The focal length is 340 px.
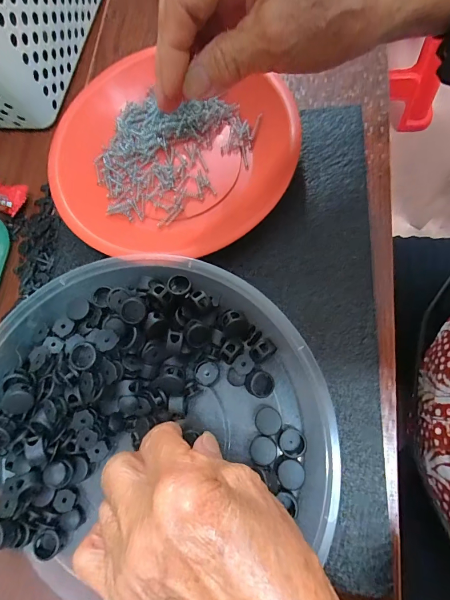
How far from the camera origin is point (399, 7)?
173 millimetres

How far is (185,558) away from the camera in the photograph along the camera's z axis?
0.124 m

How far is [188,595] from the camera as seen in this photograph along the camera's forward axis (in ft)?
0.409

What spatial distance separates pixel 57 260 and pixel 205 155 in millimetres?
151

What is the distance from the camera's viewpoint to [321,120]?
277mm

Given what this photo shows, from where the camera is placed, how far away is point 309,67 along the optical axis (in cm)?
18.1

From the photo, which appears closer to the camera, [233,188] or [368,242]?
[368,242]

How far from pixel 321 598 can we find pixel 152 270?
0.189 m

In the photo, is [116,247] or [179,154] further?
[179,154]

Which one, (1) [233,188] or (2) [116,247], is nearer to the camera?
(2) [116,247]

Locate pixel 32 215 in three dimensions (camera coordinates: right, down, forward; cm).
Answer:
(-17.3, -7.6, 30.1)

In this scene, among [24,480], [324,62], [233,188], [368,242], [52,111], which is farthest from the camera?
[52,111]

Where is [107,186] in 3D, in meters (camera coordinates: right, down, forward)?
(-0.100, -0.097, 0.284)

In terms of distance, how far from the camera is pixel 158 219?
10.70 inches

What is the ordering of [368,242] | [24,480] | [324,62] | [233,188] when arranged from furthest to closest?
1. [233,188]
2. [368,242]
3. [24,480]
4. [324,62]

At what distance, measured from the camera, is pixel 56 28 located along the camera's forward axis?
298 mm

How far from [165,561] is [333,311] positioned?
0.571ft

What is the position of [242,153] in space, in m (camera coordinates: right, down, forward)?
(0.015, -0.122, 0.278)

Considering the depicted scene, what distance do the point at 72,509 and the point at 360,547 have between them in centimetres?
17.9

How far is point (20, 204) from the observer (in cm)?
29.8

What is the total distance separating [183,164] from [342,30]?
14.8cm

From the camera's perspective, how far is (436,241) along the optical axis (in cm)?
39.2

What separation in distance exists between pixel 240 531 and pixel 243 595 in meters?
0.020
